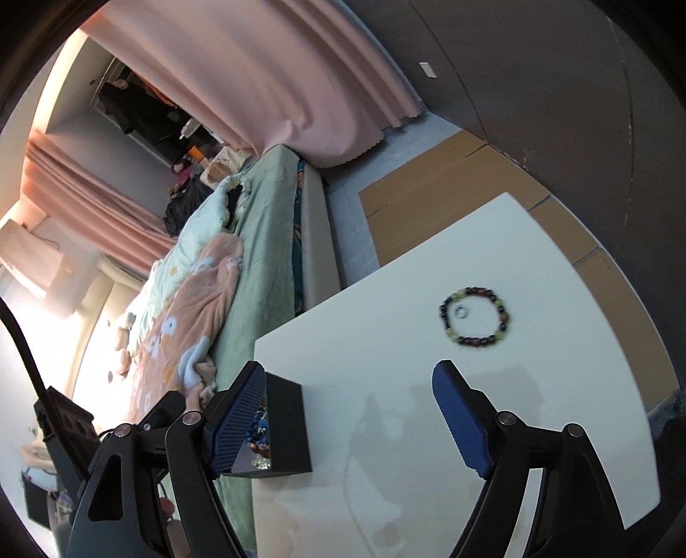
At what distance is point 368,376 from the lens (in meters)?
0.262

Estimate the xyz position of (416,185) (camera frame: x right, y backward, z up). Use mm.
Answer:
(299, -1042, 474)

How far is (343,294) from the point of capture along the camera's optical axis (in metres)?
0.343

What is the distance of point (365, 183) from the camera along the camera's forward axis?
51.14 inches

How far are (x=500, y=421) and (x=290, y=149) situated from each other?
4.820 ft

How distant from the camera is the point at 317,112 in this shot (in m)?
1.160

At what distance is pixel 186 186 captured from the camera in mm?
1723

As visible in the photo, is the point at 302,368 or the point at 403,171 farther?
the point at 403,171

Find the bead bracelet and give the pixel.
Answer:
(474,317)

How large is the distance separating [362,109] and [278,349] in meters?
1.359

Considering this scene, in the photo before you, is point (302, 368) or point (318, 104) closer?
point (302, 368)

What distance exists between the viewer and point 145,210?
4.909 feet

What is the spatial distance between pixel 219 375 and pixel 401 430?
1.252 feet

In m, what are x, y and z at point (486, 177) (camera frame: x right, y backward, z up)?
(0.521, -0.816, 0.441)

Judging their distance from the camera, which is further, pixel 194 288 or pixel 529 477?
pixel 194 288

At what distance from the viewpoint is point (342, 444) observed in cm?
24.0

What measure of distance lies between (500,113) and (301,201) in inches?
32.87

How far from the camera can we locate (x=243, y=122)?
1.142 metres
